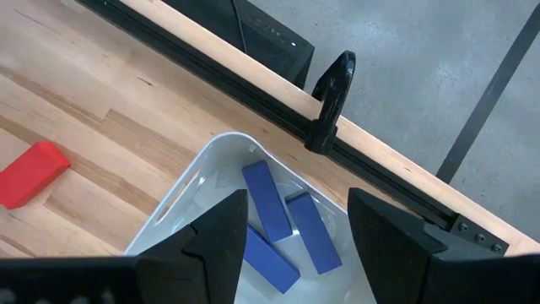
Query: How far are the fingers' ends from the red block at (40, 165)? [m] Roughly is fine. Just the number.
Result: 0.27
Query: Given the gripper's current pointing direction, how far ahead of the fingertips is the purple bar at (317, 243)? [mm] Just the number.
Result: 123
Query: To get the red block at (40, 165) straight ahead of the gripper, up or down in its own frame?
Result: down
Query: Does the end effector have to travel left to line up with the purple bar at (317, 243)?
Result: No
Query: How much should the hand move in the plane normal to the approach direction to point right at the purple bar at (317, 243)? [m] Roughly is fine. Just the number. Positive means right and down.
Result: (0.03, 0.12)
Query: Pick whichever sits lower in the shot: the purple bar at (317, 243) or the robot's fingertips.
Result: The purple bar at (317, 243)
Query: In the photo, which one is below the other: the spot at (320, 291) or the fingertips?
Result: The spot at (320, 291)
